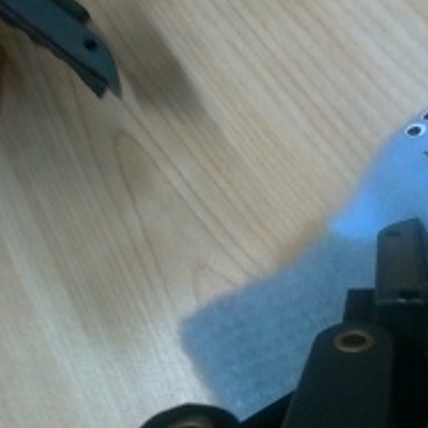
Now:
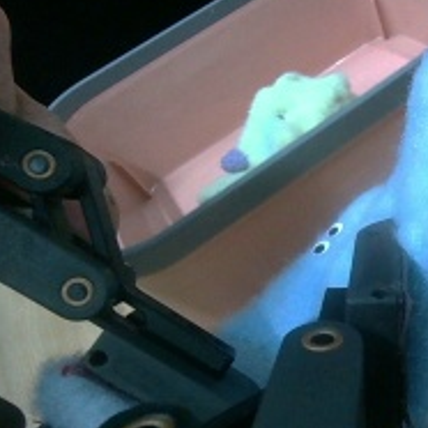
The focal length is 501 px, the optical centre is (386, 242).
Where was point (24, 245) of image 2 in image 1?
moved
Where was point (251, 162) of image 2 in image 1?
out of view
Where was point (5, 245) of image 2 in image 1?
moved
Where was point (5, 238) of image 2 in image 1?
moved
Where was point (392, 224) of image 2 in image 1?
moved
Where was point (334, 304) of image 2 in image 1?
on the gripper
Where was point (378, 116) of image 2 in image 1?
out of view
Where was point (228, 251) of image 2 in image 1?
out of view
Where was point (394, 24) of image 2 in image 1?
out of view
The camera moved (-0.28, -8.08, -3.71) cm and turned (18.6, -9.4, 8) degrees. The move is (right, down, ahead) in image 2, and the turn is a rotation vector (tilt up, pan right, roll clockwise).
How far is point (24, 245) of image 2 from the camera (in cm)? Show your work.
Match in image 1: it moved, so can't triangulate
Depth ~ 7.1 cm
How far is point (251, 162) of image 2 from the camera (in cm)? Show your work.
Match in image 1: out of view, so can't triangulate
Depth ~ 29.3 cm
